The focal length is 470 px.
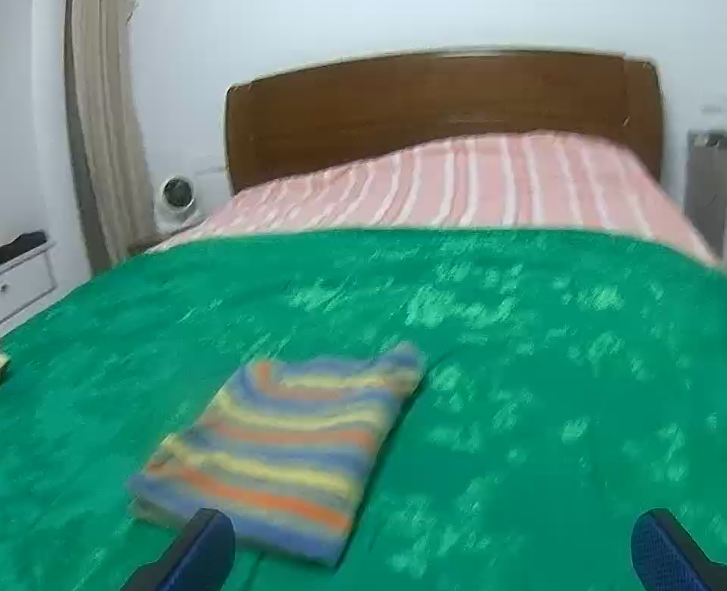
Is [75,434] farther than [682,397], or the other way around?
[75,434]

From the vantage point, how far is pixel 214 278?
939 mm

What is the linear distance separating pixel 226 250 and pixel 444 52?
1113mm

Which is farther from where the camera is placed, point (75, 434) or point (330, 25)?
point (330, 25)

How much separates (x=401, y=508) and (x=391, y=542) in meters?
0.03

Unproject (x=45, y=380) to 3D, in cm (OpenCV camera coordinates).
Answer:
(-49.8, 10.4, 60.3)

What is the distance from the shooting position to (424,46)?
5.496 ft

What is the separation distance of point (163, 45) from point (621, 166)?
6.919 feet

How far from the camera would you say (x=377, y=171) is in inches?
63.80

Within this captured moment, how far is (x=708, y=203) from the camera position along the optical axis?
1.31m

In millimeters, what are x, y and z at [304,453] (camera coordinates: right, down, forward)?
(-53, 132, 385)

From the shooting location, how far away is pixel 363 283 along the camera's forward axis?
80.1 cm

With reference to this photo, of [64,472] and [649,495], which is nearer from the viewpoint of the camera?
[649,495]

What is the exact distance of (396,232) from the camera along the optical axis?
1094mm

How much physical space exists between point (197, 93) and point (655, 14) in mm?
1976

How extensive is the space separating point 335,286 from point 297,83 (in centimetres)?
133.7

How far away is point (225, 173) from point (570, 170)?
4.867 ft

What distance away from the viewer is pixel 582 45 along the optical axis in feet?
4.88

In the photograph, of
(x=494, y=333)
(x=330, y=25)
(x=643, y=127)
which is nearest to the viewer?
(x=494, y=333)

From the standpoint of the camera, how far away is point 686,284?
0.67 metres

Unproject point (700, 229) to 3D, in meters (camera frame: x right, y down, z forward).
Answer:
(1.183, -0.293, 1.381)

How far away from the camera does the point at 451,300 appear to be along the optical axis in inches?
27.16

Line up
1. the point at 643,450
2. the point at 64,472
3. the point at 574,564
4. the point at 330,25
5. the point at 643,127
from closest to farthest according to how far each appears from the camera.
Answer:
the point at 574,564, the point at 643,450, the point at 64,472, the point at 643,127, the point at 330,25
